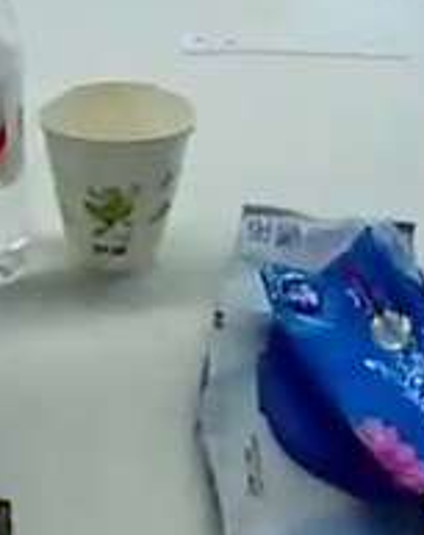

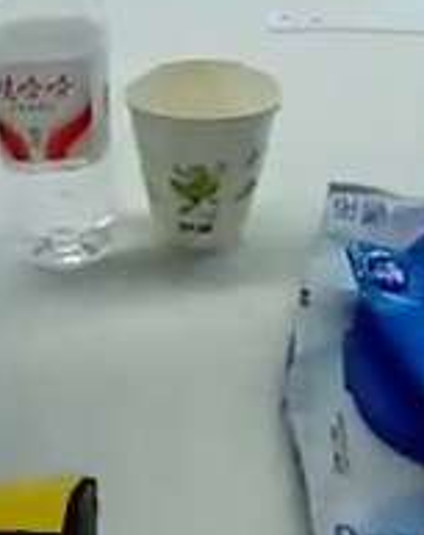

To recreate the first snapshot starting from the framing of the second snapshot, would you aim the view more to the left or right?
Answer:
Right
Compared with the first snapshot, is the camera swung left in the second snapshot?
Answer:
Yes
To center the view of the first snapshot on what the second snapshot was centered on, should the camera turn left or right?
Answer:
Left
